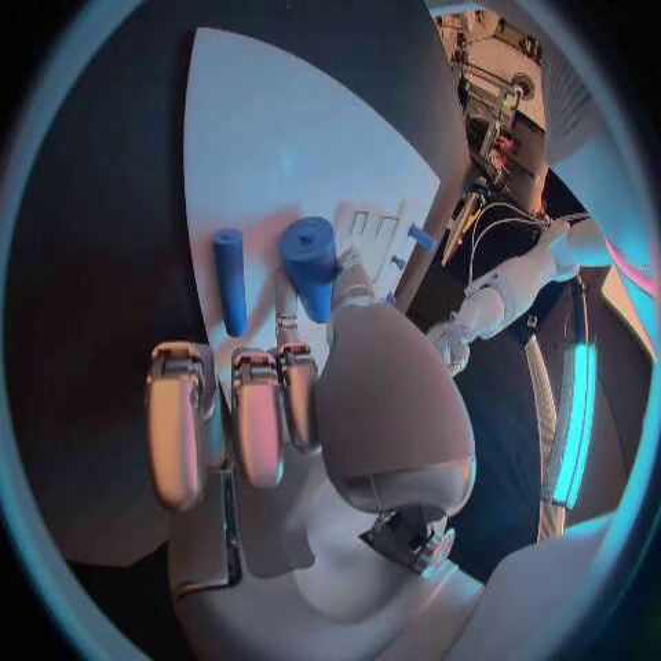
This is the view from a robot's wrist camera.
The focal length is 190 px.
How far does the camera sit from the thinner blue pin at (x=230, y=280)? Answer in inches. The depth of the thinner blue pin at (x=230, y=280) is 3.2 inches.
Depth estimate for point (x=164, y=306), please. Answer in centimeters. Point (x=164, y=306) has a depth from the camera of 7.7 centimeters.
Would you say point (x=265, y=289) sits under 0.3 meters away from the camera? Yep.
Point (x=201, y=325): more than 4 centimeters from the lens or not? Yep.
